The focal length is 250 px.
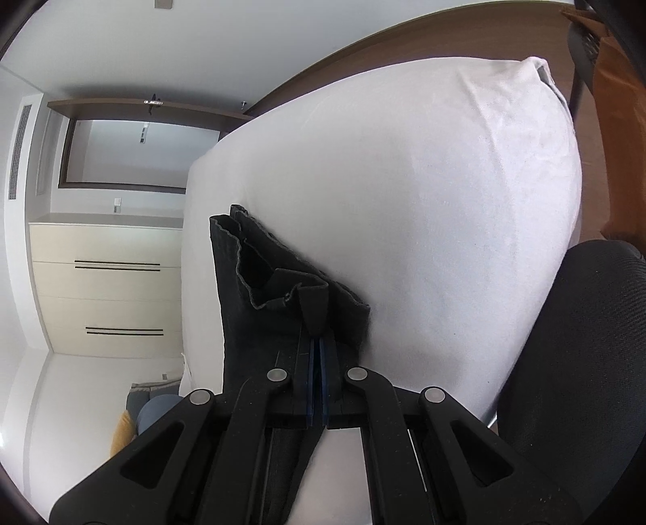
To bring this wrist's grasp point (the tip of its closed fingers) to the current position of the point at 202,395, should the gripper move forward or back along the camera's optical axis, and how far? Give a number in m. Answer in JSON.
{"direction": "back", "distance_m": 0.062}

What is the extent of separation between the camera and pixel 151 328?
2.293m

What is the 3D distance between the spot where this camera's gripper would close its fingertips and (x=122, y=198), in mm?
3002

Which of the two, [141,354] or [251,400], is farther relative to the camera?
[141,354]

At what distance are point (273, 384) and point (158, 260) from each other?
2639 mm

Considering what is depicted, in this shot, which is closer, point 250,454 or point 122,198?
point 250,454

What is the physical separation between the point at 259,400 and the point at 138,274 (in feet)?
8.922

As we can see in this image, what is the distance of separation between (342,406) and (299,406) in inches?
0.55

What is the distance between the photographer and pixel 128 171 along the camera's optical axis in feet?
8.189

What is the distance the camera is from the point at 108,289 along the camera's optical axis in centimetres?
191.1

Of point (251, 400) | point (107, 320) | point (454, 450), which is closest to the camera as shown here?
point (454, 450)

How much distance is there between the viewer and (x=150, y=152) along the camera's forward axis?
2586 millimetres

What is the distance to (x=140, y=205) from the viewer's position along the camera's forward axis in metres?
2.189

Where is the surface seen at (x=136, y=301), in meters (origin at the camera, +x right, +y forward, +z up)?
(-1.950, 2.120, -0.409)

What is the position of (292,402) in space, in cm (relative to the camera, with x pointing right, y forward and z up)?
(-0.9, 7.3, -4.6)

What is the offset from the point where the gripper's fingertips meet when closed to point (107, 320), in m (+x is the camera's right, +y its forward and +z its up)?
(-2.343, 1.840, -0.598)

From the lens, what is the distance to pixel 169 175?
9.284 ft

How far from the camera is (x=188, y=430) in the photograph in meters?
0.051

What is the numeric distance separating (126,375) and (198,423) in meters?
3.307

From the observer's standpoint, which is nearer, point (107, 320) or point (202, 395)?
point (202, 395)

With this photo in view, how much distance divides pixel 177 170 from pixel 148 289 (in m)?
1.696

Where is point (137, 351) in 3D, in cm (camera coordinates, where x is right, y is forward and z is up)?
(-215.5, 225.5, -104.9)

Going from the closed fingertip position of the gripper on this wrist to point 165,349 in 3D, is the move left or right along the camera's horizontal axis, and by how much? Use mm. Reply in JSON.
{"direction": "left", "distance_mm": 1850}

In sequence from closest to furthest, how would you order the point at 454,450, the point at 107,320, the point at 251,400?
the point at 454,450 → the point at 251,400 → the point at 107,320

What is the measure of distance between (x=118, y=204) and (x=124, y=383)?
2.033 metres

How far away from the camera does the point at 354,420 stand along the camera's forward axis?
0.226 ft

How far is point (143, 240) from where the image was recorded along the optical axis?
2.027m
